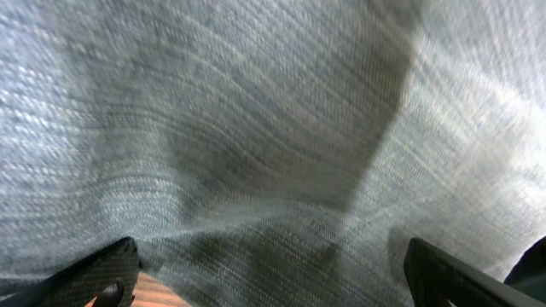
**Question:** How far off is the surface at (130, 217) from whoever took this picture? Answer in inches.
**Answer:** The depth is 3.7 inches.

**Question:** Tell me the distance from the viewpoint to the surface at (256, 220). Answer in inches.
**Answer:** 4.1 inches from the camera.

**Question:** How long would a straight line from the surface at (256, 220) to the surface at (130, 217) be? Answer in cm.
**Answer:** Roughly 4.4 centimetres in a straight line.

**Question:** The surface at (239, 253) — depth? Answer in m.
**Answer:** Estimated at 0.104 metres.

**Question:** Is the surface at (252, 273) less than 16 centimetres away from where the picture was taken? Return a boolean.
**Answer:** true

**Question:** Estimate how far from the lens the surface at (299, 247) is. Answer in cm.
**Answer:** 10.7 centimetres.

